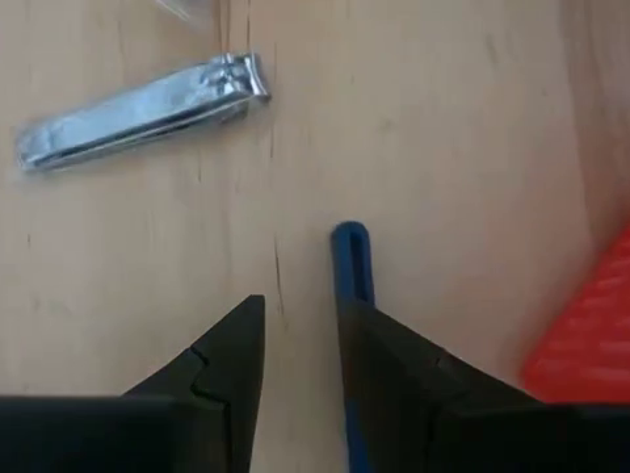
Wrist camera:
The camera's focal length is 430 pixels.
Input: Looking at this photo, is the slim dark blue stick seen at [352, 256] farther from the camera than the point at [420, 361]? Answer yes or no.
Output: yes
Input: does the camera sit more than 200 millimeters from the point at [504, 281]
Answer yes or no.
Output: no
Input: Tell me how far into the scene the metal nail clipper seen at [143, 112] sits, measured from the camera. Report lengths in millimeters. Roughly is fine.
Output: 121 millimeters
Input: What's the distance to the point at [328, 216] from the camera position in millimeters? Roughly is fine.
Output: 132 millimeters
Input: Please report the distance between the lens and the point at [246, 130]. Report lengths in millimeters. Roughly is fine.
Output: 133 millimeters
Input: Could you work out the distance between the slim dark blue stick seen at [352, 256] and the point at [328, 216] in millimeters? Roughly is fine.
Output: 15 millimeters
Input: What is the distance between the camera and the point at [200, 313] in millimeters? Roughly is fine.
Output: 125 millimeters
